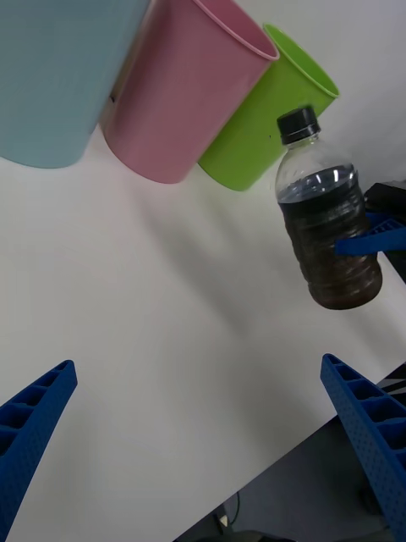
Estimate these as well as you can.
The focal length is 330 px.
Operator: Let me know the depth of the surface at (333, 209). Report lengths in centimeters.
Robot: 28.3 cm
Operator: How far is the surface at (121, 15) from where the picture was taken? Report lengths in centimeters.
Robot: 29.1 cm
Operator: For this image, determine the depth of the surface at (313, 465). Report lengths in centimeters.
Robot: 160.9 cm
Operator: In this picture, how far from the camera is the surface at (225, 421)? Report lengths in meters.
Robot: 0.353 m
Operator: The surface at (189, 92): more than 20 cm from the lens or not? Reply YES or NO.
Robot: YES
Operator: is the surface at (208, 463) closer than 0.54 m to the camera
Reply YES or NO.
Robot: YES
